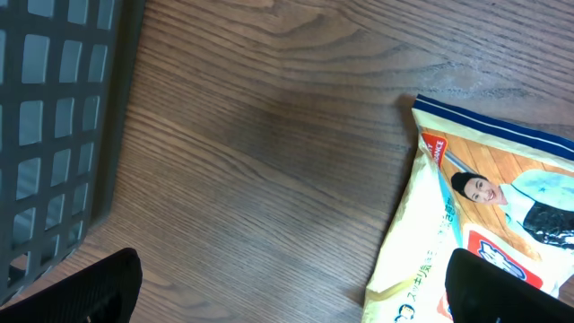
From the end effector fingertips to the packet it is 7.4 inches.
